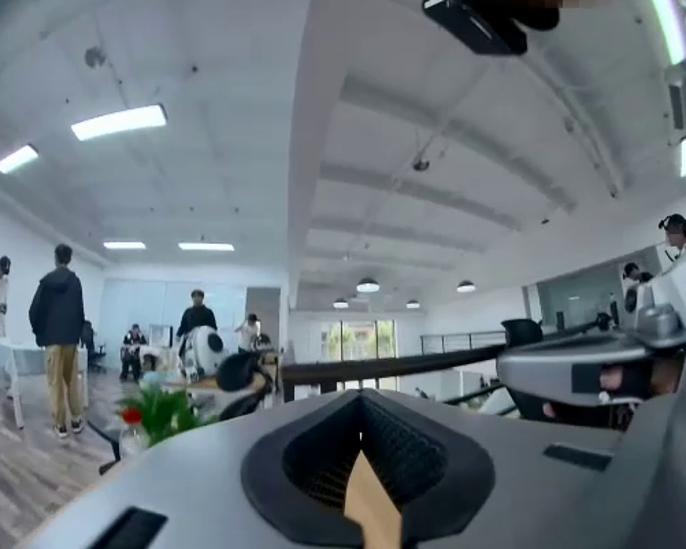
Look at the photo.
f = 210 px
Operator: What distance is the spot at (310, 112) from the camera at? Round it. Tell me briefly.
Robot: Looking through the camera, the spot at (310, 112) is about 91 centimetres away.
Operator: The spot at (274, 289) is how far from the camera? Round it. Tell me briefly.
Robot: The range from the camera to the spot at (274, 289) is 545 centimetres.
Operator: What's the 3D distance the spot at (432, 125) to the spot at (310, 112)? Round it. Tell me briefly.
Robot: Taking depth into account, the spot at (432, 125) and the spot at (310, 112) are 216 centimetres apart.
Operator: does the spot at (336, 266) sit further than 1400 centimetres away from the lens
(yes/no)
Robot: No.
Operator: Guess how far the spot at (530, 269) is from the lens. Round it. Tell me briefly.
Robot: The spot at (530, 269) appears at a camera distance of 453 centimetres.
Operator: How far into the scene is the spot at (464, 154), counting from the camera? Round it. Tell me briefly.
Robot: The depth of the spot at (464, 154) is 275 centimetres.
